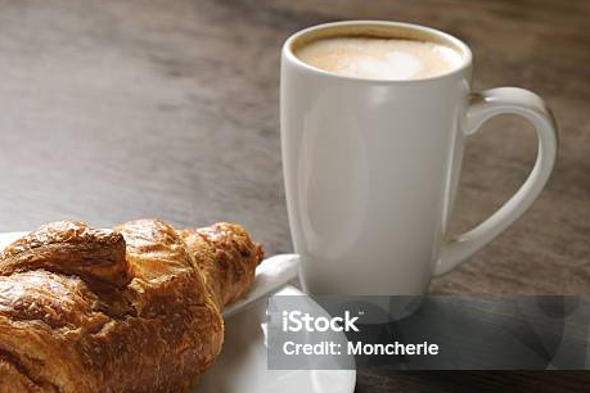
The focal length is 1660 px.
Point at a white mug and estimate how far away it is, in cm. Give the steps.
Location: (388, 167)
Endpoints: (321, 293), (455, 39)
Span in the image = sqrt((455 - 321)^2 + (293 - 39)^2) = 287 px
Physical span: about 12.4 cm
Distance from the camera = focal length * physical span / span in the image = 1660 * 12.4 / 287 = 71.7 cm
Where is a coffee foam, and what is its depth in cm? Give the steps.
Location: (379, 57)
Endpoints: (296, 54), (460, 61)
Span in the image = sqrt((460 - 296)^2 + (61 - 54)^2) = 164 px
Physical span: about 7.3 cm
Distance from the camera = focal length * physical span / span in the image = 1660 * 7.3 / 164 = 73.9 cm
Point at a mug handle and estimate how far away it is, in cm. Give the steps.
Location: (527, 189)
Endpoints: (441, 275), (531, 91)
Span in the image = sqrt((531 - 441)^2 + (275 - 91)^2) = 205 px
Physical span: about 8.9 cm
Distance from the camera = focal length * physical span / span in the image = 1660 * 8.9 / 205 = 72.1 cm
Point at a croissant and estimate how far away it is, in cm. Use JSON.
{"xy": [57, 335], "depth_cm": 60.0}
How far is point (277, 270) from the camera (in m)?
0.707
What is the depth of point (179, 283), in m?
0.643
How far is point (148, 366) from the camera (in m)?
0.620
